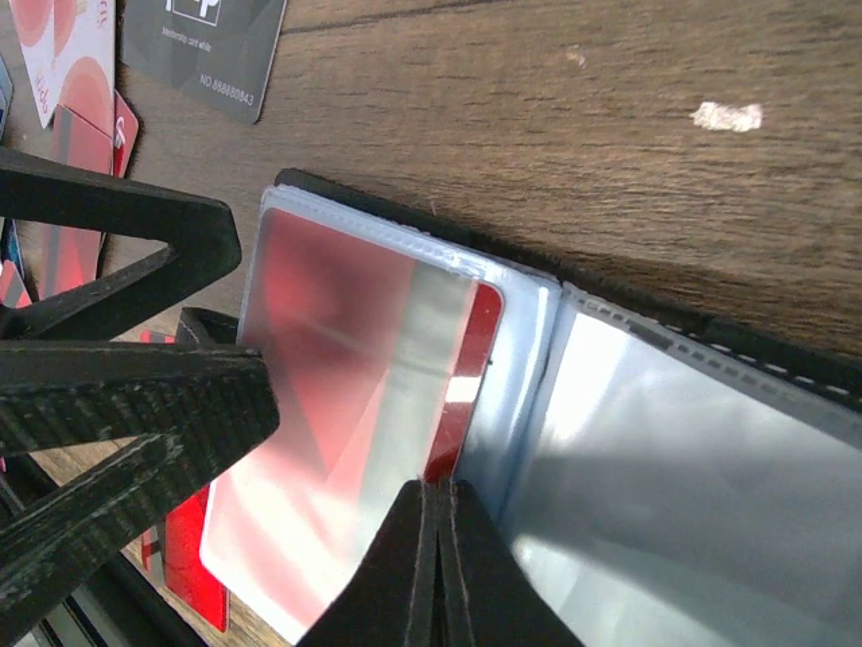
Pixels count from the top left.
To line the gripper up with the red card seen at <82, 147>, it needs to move 13.2cm left.
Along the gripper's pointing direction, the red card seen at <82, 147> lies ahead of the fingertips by 13.0cm.
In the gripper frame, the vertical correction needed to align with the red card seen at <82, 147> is 4.9cm up.
